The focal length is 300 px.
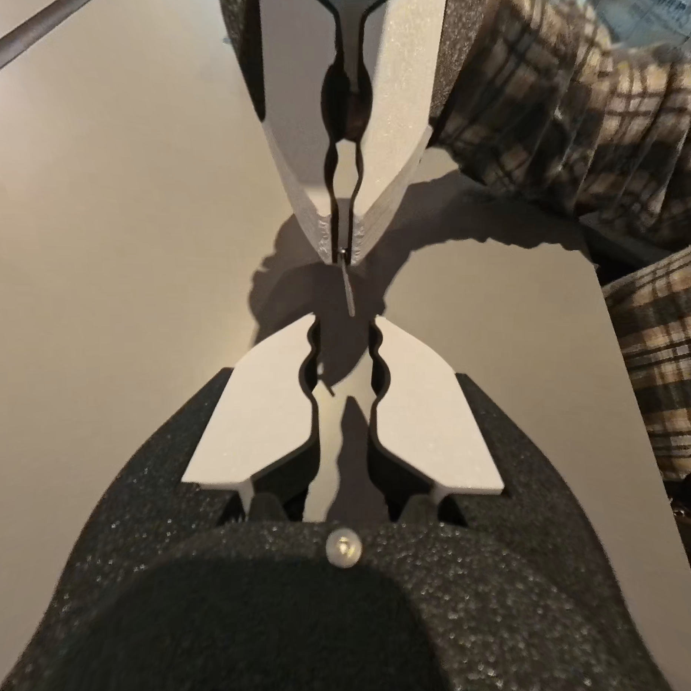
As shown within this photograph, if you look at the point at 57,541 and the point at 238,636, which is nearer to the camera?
the point at 238,636

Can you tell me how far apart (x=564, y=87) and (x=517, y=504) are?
10.57 inches

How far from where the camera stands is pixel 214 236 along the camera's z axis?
232 millimetres

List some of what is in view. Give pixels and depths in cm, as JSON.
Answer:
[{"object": "grey table", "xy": [106, 256], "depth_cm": 20.8}, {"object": "plaid sleeve", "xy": [587, 113], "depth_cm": 22.0}]

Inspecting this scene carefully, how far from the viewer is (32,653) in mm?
42

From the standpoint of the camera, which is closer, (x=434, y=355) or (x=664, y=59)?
(x=434, y=355)

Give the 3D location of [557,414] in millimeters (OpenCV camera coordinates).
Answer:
(159, 52, 223)

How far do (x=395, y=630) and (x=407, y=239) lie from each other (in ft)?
0.884

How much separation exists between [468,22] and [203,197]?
0.709 feet

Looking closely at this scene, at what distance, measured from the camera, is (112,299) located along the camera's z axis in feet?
0.644

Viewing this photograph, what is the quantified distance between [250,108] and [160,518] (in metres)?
0.376

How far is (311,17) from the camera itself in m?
0.100

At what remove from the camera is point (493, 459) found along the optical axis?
0.069m

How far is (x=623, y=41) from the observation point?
2.337 m

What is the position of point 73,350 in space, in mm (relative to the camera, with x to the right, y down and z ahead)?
(-163, 3, 179)

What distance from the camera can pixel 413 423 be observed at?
77mm

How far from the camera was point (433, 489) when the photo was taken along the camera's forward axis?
0.063 m

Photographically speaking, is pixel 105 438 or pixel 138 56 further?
pixel 138 56
